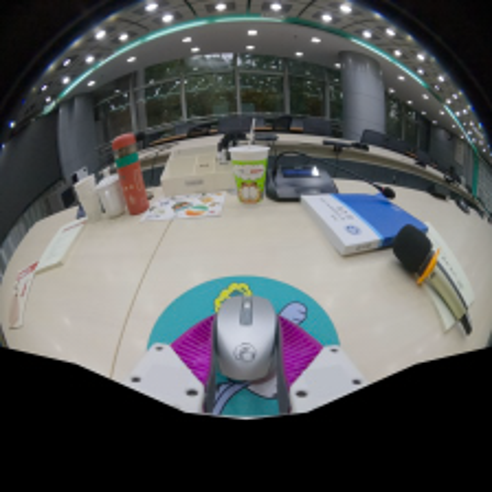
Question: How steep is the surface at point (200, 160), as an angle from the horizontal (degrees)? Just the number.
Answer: 31

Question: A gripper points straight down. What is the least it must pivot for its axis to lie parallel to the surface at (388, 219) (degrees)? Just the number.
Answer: 88

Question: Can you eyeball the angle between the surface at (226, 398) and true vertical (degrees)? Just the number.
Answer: 87

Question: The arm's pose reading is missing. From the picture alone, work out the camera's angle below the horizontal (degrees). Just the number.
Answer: 38

